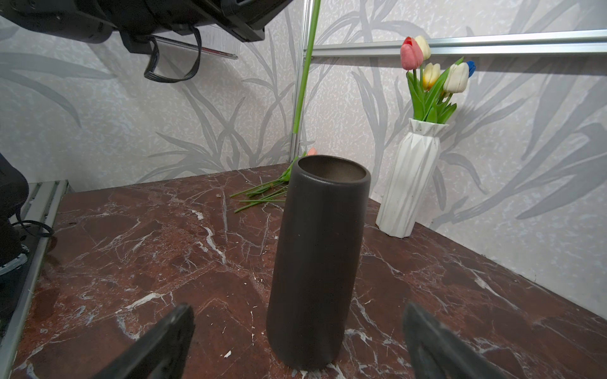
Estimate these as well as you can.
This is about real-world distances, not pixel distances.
The direct distance between pixel x=347, y=236 and pixel x=104, y=238 works out to 44.3cm.
Comparing pixel x=347, y=236 and pixel x=444, y=42, the more distant object is pixel x=444, y=42.
For pixel x=62, y=324 versus pixel x=354, y=138, closer to the camera is pixel x=62, y=324.
From where the picture was taken, pixel x=104, y=238 is about 38.7cm away.
In this photo, of pixel x=520, y=275 and pixel x=83, y=71, the more distant one is pixel x=83, y=71.
A string stretched from pixel x=62, y=324 to pixel x=520, y=275 would measure 74.7cm.
